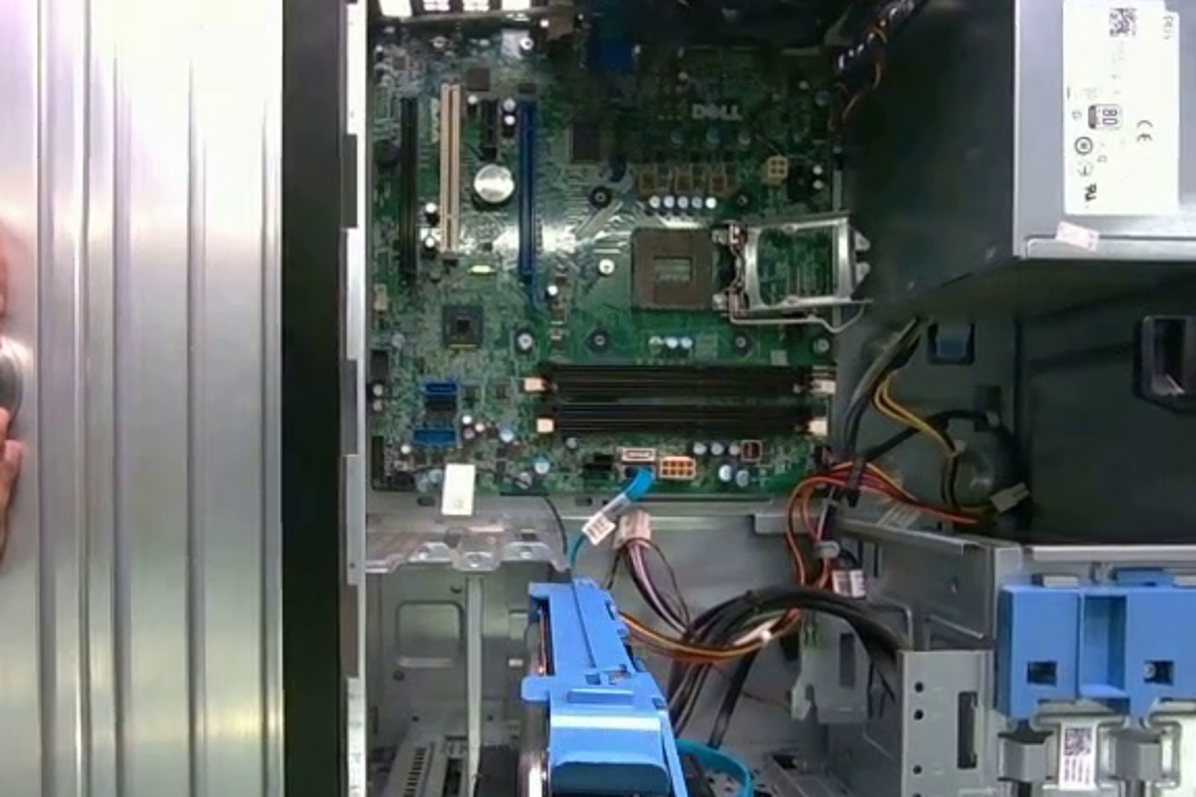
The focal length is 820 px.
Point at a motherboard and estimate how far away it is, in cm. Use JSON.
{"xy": [607, 229], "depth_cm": 42.8}
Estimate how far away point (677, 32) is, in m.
0.380
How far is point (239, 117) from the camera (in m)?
0.435
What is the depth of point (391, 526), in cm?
42.7
